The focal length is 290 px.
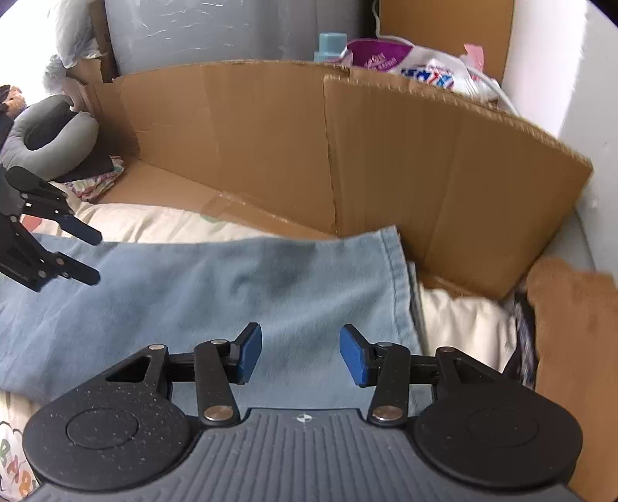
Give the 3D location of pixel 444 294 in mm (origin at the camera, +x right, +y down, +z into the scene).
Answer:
(152, 33, 291)

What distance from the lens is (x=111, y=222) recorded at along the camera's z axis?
1.302 feet

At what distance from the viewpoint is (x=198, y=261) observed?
331mm

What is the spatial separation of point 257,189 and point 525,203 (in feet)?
1.12

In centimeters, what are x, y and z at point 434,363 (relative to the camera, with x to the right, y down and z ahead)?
(4.1, 3.2, 8.4)

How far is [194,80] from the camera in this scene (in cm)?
32.3

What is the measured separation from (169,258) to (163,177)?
0.28 metres

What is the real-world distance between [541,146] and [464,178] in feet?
0.25

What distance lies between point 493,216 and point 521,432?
226mm

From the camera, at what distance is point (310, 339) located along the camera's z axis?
0.891ft

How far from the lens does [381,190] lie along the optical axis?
276mm

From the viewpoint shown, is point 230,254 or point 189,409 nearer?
point 189,409

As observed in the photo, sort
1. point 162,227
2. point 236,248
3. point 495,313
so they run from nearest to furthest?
1. point 495,313
2. point 236,248
3. point 162,227

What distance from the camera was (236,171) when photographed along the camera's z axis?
0.41 metres

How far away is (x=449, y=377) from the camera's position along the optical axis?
0.07 meters

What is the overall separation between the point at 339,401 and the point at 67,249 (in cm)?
46.4

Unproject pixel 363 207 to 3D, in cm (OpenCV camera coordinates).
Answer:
(6.1, -6.3, 31.1)

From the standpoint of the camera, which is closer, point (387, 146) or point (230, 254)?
point (387, 146)

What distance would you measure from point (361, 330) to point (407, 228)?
119 mm

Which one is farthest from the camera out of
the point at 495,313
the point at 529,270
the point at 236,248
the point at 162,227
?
the point at 162,227

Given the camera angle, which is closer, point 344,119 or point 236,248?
point 344,119

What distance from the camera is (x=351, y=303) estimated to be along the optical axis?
0.29 metres

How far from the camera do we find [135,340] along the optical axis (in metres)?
0.27
